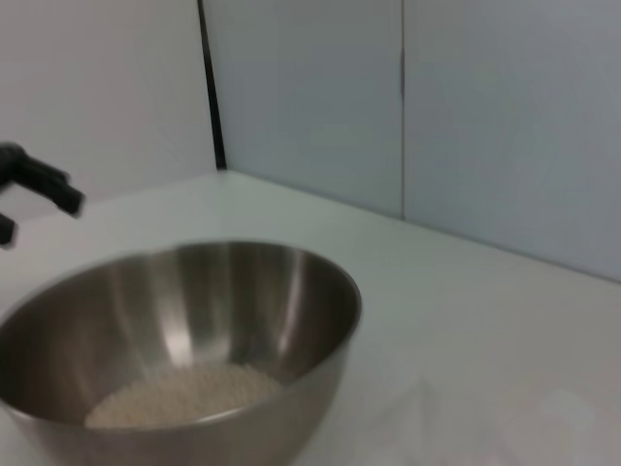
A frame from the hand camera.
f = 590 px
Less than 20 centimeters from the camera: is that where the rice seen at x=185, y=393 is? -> nope
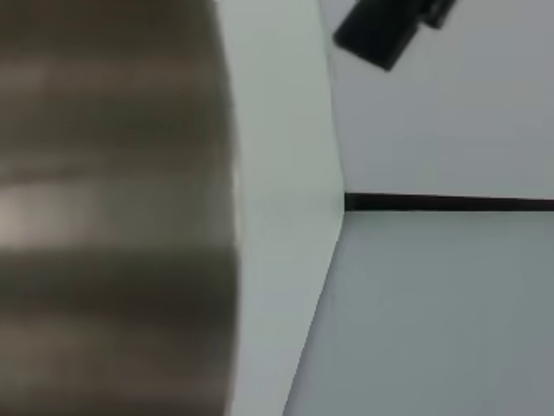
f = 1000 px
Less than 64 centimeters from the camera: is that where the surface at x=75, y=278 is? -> yep
